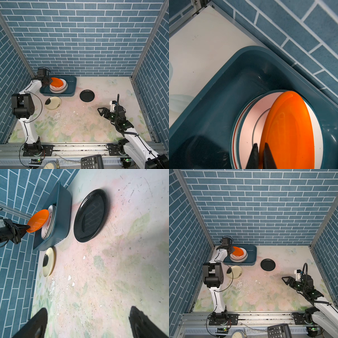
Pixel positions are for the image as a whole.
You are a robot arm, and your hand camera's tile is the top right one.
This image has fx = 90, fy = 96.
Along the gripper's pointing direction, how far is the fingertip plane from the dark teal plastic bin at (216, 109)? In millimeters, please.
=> around 98 mm
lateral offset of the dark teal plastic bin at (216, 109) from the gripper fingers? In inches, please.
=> 3 in left
